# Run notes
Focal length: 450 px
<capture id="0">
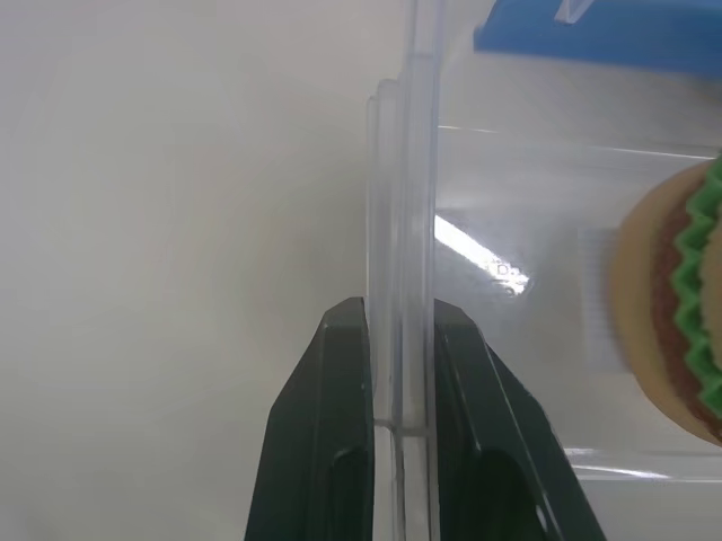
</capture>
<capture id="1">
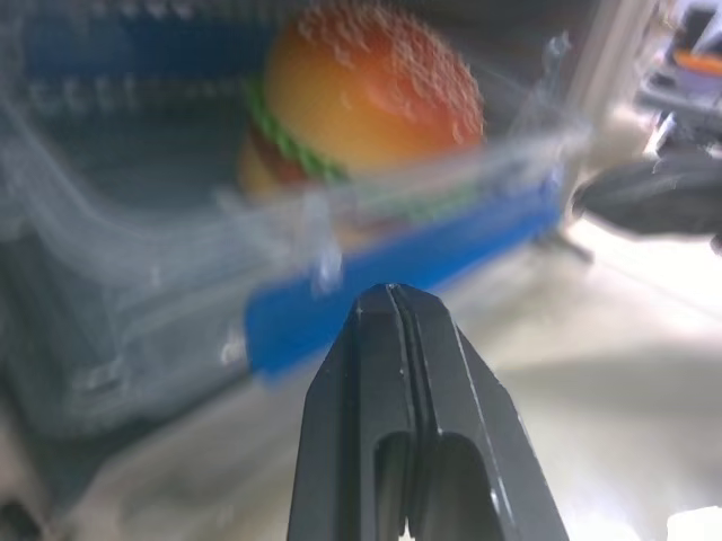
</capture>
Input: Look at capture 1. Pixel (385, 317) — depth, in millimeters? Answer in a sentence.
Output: Pixel (385, 317) is at a depth of 76 millimeters.
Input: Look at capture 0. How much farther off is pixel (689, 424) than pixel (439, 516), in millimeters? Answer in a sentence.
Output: The depth gap between pixel (439, 516) and the farther pixel (689, 424) is 40 millimeters.
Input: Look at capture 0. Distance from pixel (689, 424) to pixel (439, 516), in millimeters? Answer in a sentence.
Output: The vector from pixel (439, 516) to pixel (689, 424) has a length of 83 millimeters.
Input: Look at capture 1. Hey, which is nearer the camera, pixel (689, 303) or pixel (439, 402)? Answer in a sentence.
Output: Checking pixel (689, 303) against pixel (439, 402), the one with less depth is pixel (439, 402).
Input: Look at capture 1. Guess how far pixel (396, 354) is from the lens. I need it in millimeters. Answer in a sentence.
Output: The range from the camera to pixel (396, 354) is 68 millimeters.
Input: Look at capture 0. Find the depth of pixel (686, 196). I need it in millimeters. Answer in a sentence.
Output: Pixel (686, 196) has a depth from the camera of 114 millimeters.
